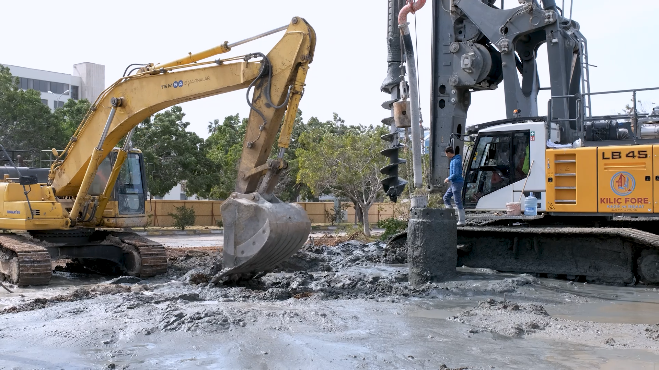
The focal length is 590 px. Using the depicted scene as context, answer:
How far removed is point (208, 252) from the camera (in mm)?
15156

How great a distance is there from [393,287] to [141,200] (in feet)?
20.1

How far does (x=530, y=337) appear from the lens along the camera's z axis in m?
5.68

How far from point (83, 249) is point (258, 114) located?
4.97 meters

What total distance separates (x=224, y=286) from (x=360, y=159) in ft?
55.7

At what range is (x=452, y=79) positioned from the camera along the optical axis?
11742 mm

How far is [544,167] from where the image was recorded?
33.2 feet

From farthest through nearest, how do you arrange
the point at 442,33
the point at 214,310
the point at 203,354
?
the point at 442,33, the point at 214,310, the point at 203,354

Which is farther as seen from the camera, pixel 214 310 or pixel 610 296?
pixel 610 296

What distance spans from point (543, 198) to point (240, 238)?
212 inches

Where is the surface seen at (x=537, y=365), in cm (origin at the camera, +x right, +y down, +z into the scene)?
(168, 146, 475)

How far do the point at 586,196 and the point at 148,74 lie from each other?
7.75 m

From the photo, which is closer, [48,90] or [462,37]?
[462,37]

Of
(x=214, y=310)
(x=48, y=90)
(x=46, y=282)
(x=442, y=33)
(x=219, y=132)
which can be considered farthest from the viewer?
(x=48, y=90)

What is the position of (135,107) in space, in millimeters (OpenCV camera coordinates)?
(-3474, -1395, 10508)

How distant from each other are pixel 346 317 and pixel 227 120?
40.7 meters

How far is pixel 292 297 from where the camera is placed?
795 centimetres

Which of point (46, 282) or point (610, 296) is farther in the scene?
point (46, 282)

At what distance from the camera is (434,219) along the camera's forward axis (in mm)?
8711

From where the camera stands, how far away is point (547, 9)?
36.6 feet

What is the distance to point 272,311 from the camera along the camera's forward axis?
21.5 feet

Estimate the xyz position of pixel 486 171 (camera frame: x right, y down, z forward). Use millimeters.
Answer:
(2872, -248, 10758)

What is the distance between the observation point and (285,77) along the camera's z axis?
8711 mm
